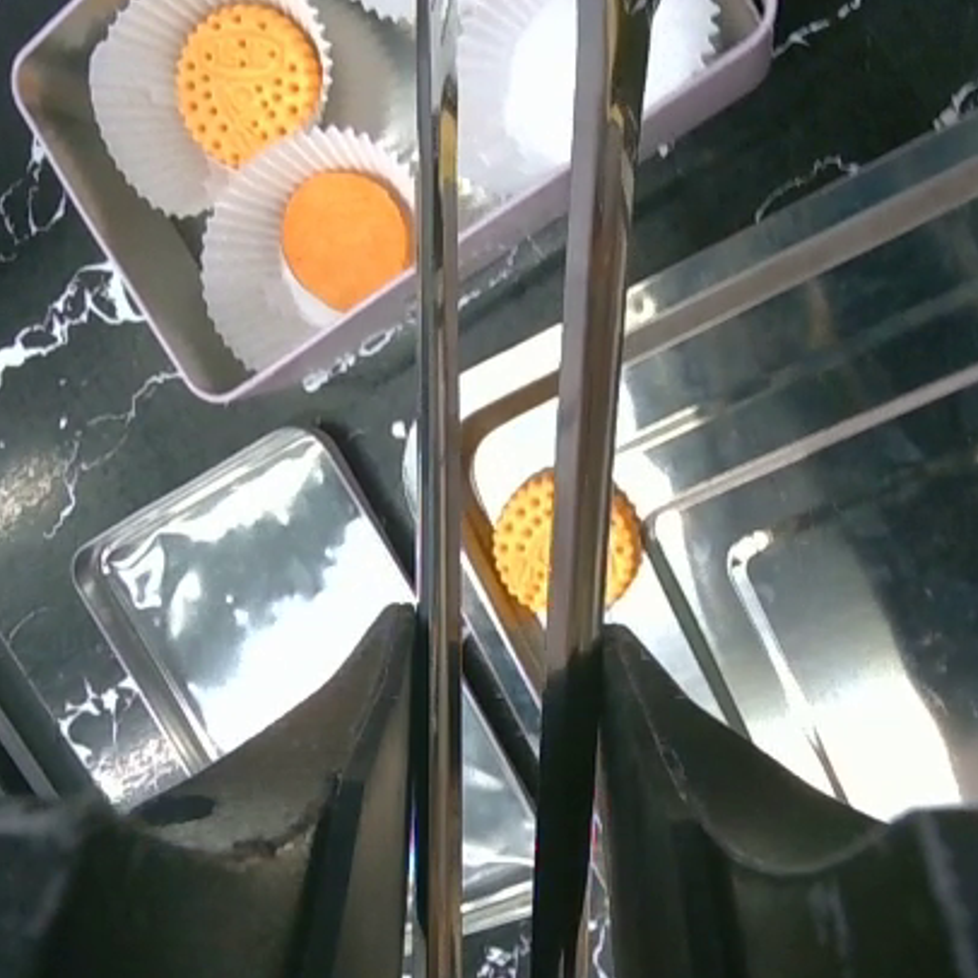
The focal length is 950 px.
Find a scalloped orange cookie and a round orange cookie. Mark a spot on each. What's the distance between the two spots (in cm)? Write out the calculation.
Scalloped orange cookie: pixel (523, 531), depth ≈ 30.4 cm
Round orange cookie: pixel (251, 71), depth ≈ 28.5 cm
Difference in the image plane ≈ 16.3 cm
Depth difference = 30.4 - 28.5 = 1.9 cm
Distance = sqrt(difference in the image plane^2 + depth difference^2) = sqrt(16.3^2 + 1.9^2) = 16.4 cm
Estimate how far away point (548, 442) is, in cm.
30.6
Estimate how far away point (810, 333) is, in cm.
28.0
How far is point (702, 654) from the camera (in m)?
0.311
